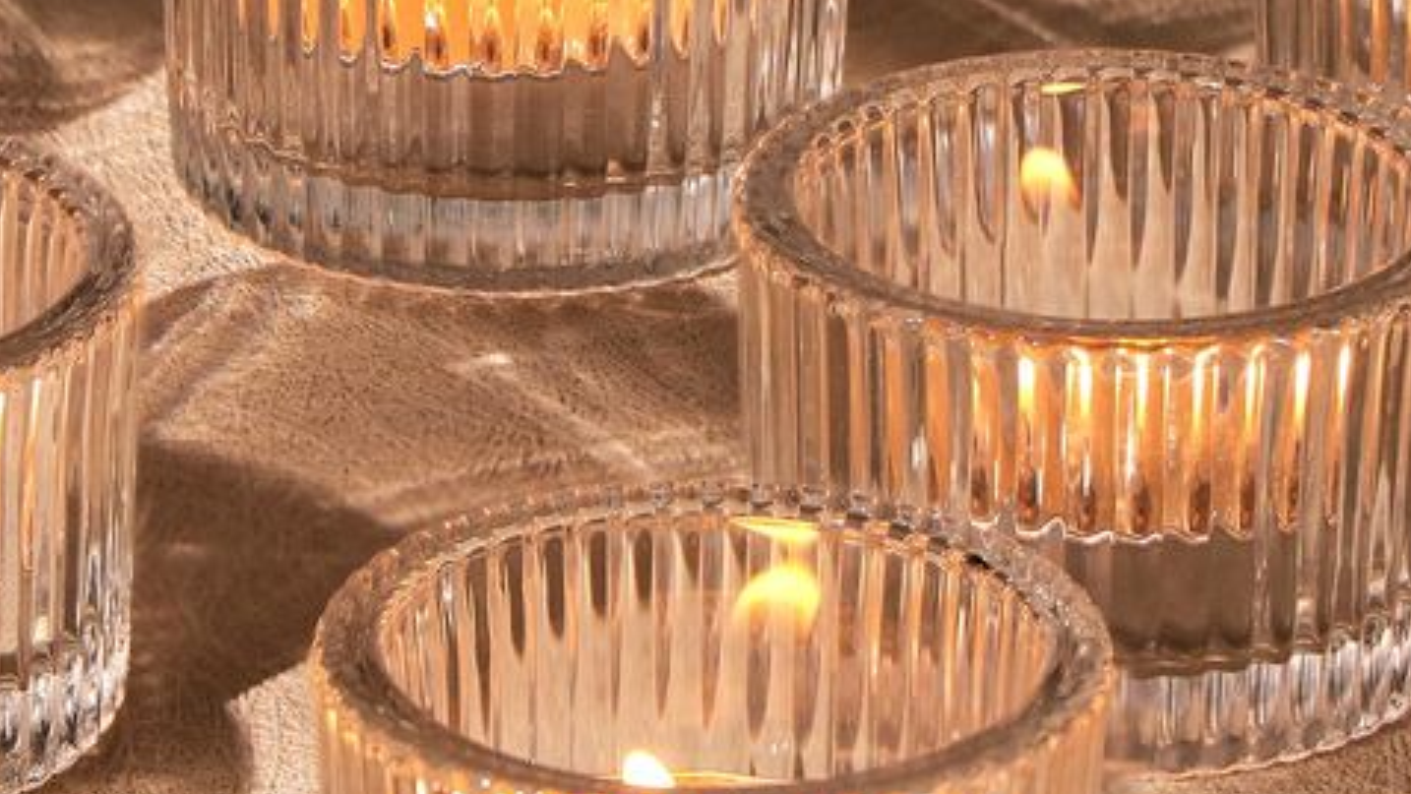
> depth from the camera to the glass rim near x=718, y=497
58.8 cm
